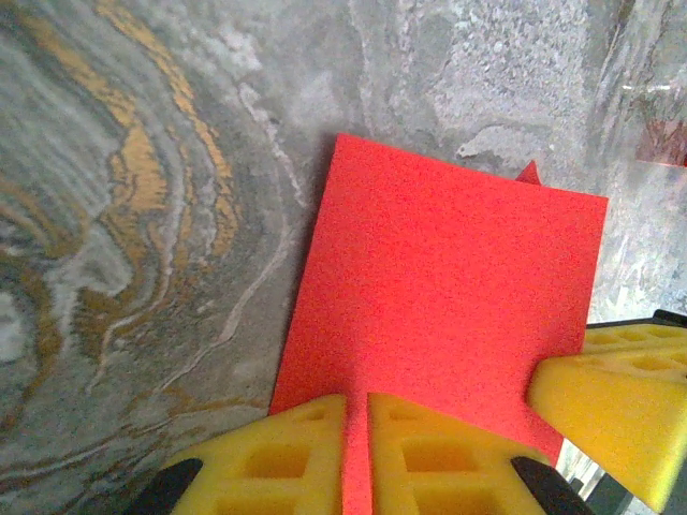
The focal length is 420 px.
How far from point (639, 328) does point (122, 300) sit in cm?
16.2

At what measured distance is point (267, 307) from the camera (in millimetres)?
70

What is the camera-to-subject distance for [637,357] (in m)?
0.119

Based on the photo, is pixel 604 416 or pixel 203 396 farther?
pixel 604 416

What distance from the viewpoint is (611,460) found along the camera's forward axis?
0.353 ft

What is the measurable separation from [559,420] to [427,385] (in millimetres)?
43

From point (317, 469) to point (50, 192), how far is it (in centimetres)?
4.9

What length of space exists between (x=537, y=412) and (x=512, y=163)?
0.238 ft

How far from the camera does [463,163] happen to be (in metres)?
0.097

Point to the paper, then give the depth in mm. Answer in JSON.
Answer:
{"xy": [451, 290], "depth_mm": 98}

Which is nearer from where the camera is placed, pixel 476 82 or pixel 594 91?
pixel 476 82

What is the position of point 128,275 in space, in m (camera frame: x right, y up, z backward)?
(-0.028, -0.002, -0.052)

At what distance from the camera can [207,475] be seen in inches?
2.35

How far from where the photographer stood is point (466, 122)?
93 millimetres

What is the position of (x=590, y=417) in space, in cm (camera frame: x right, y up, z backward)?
(6.5, -4.3, -11.1)

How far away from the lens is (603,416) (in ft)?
0.357

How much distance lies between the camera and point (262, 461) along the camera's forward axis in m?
0.070

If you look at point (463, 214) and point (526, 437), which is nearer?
point (463, 214)
